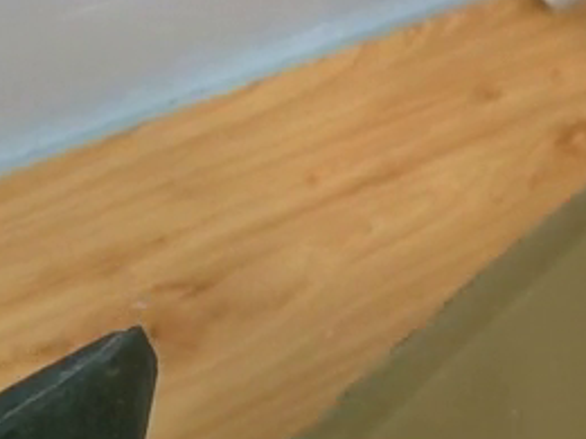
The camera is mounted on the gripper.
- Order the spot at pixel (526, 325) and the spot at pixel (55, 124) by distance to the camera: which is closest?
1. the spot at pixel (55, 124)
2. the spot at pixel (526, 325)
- 2. the spot at pixel (526, 325)
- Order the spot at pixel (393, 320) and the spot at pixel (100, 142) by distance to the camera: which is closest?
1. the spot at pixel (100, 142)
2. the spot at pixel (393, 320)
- 2. the spot at pixel (393, 320)
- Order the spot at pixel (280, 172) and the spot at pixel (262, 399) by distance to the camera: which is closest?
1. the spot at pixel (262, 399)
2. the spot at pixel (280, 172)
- 1. the spot at pixel (262, 399)
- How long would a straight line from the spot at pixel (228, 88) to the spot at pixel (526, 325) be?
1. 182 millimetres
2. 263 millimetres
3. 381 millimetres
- 3. 381 millimetres
